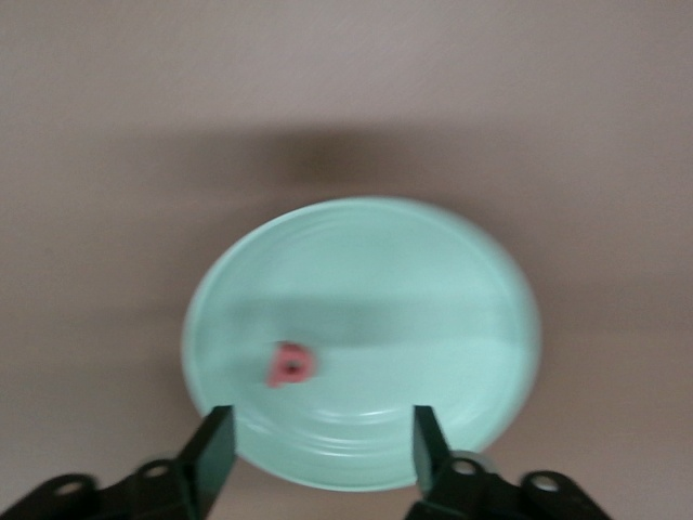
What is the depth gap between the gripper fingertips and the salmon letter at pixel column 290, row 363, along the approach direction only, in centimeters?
9.4 centimeters.

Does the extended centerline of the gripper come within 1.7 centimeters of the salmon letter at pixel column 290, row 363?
No.

